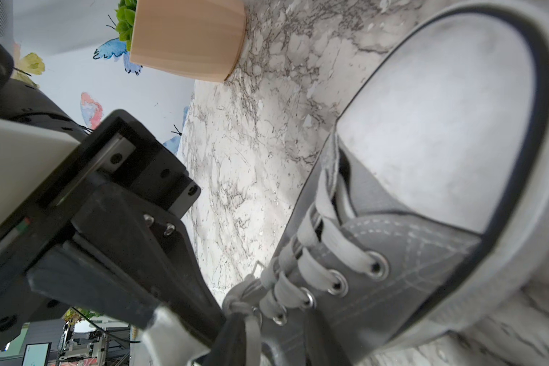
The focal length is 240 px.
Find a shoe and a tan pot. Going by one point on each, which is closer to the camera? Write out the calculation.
Shoe: at (447, 187), depth: about 6.6 cm
Tan pot: at (188, 37), depth: about 28.7 cm
Compare the depths: 6.6 < 28.7
Closer to the camera: shoe
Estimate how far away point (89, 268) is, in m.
0.083
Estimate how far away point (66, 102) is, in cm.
54.6
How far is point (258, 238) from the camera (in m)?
0.227
